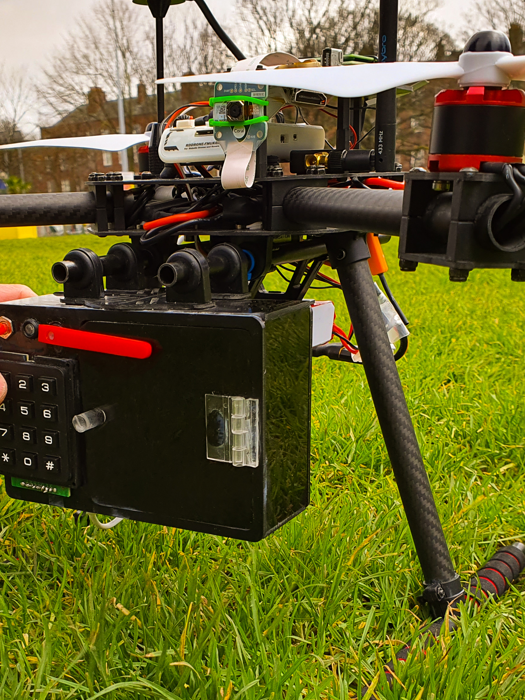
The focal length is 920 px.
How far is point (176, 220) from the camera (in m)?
0.463
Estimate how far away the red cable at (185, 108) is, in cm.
47.5
